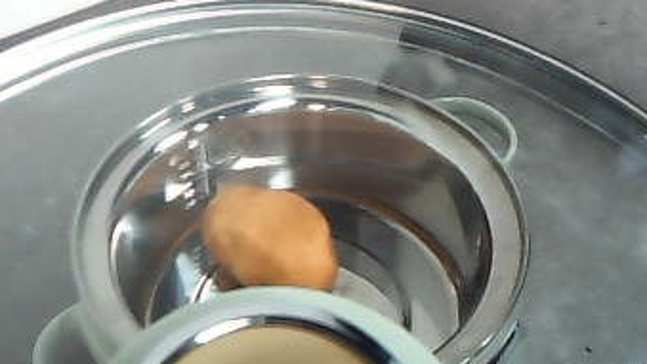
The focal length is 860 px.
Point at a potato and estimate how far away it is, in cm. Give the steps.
Pixel: (270, 239)
Opposite edges: (202, 233), (335, 239)
Span in pixels = √((335 − 202)² + (239 − 233)²) = 133 px
Actual span ≈ 7.8 cm
Distance = focal length × actual span / span in pixels = 860 × 7.8 / 133 = 50.4 cm
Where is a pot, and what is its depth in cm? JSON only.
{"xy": [485, 210], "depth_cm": 47.1}
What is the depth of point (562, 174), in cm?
65.5
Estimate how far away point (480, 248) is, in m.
0.477
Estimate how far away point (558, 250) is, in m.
0.609
